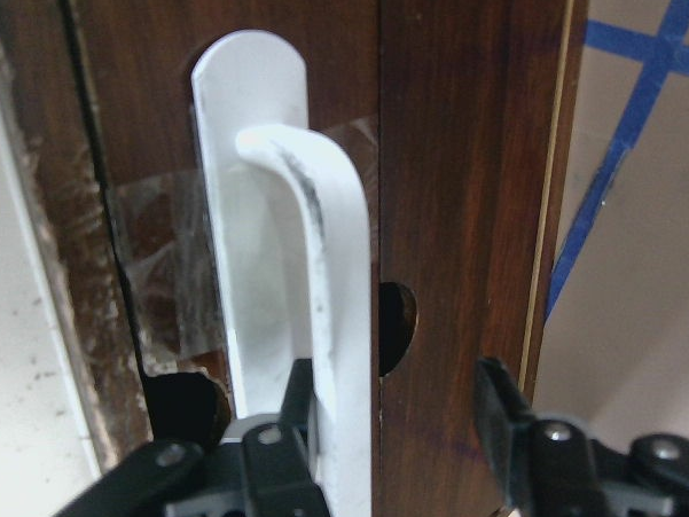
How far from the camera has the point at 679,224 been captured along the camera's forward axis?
8.14 inches

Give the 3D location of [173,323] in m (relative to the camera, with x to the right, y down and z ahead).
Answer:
(-0.042, 0.016, 0.133)

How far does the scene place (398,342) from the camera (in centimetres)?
20.0

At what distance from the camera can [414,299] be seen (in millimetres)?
197

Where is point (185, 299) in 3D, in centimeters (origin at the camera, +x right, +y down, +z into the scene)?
(-3.9, 1.0, 13.3)

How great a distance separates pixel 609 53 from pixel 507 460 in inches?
6.60

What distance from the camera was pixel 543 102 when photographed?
0.690ft

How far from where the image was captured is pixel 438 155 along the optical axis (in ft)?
0.593

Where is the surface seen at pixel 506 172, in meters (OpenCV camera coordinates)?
(0.064, -0.034, 0.209)

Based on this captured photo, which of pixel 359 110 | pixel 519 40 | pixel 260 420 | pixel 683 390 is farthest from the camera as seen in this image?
pixel 683 390

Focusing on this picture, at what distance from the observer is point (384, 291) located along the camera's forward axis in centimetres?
18.9

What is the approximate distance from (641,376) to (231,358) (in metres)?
0.190

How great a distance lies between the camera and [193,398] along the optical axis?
15.1 centimetres

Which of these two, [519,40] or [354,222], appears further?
[519,40]

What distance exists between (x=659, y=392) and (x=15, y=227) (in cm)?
25.0

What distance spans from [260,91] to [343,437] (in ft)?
0.284

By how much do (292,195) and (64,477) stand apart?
90 millimetres

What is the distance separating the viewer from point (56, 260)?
11.2 centimetres

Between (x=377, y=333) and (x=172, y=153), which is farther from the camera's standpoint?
(x=377, y=333)

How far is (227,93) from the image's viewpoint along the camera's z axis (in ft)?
0.399

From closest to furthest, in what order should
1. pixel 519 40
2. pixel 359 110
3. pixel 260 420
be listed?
pixel 260 420 < pixel 359 110 < pixel 519 40

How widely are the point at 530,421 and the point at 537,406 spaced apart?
19.0 centimetres
